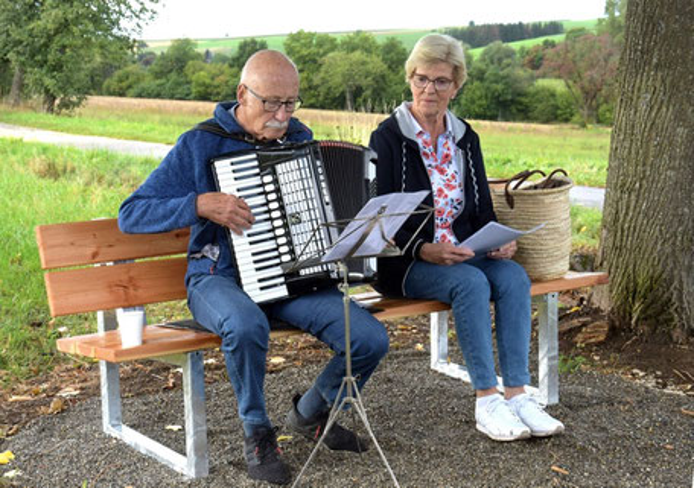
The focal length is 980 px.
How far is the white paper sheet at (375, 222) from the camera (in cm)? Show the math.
Endpoints: (321, 261), (429, 191)
Actual span ≈ 43.6 cm
Span in the image = √((429 − 321)² + (261 − 191)²) = 129 px
Depth = focal length × actual span ÷ span in the image = 980 × 43.6 ÷ 129 = 331.2 cm
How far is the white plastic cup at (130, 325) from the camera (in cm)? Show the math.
Endpoints: (131, 307), (131, 348)
Actual span ≈ 15.3 cm
Span in the image = 348 − 307 = 41 px
Depth = focal length × actual span ÷ span in the image = 980 × 15.3 ÷ 41 = 365.7 cm
